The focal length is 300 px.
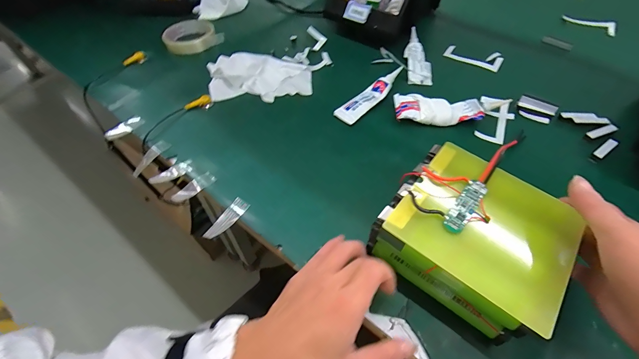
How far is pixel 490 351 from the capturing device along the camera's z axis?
0.278 meters

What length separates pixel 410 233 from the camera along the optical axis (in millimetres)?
267

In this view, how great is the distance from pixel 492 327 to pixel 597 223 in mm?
117

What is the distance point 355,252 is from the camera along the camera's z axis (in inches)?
11.41

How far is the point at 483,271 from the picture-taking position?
24.9 centimetres

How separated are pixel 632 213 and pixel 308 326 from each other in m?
0.419

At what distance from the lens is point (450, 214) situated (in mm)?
273

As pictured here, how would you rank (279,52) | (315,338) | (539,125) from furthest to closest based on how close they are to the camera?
(279,52)
(539,125)
(315,338)

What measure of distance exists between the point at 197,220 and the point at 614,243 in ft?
2.991

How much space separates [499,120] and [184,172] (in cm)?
46.3

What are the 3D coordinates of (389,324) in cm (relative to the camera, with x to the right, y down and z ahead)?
(6.6, 13.8, 28.8)

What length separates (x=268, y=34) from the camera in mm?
583

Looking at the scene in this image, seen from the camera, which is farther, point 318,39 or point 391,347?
point 318,39

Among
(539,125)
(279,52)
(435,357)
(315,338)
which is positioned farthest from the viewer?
(279,52)

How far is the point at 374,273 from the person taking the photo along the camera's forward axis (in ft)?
0.821

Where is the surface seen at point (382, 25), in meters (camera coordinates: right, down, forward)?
(0.114, -0.281, 0.548)

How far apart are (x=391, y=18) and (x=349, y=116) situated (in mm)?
226

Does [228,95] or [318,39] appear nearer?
[228,95]

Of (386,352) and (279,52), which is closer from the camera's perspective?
(386,352)

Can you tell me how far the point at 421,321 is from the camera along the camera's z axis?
0.292 metres

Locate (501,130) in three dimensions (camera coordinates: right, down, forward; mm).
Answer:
(271, -74, 449)

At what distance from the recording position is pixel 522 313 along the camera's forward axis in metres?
0.230

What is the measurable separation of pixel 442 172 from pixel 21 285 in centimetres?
179.8
